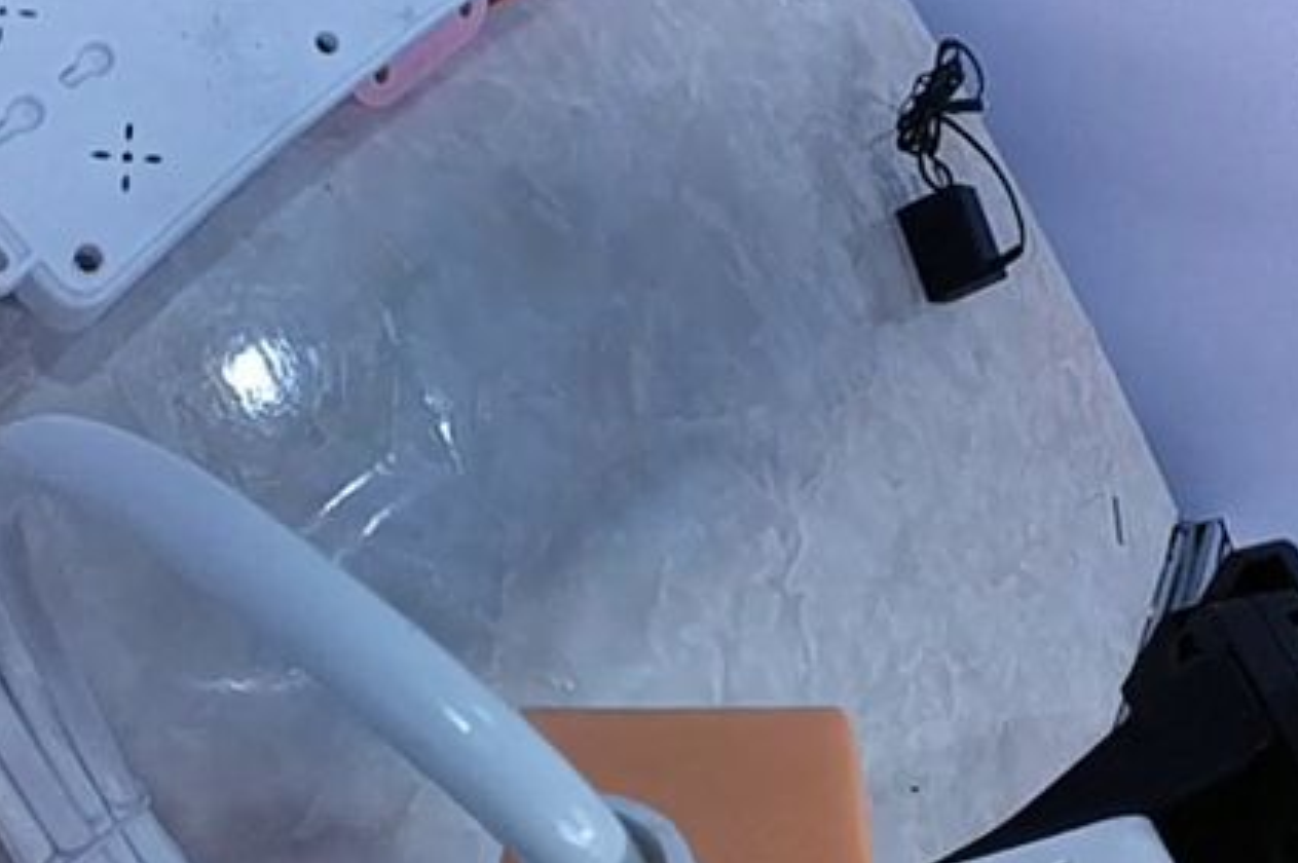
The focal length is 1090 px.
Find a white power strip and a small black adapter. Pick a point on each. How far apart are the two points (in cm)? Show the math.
White power strip: at (131, 44), depth ≈ 19.2 cm
Small black adapter: at (954, 245), depth ≈ 50.3 cm
Difference in the image plane ≈ 24.5 cm
Depth difference = 50.3 − 19.2 = 31.1 cm
Straight-line distance = √(difference in the image plane² + depth difference²) = √(24.5² + 31.1²) = 39.6 cm
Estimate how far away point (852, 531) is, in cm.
41.2
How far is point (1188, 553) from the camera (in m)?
0.697
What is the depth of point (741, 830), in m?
0.088
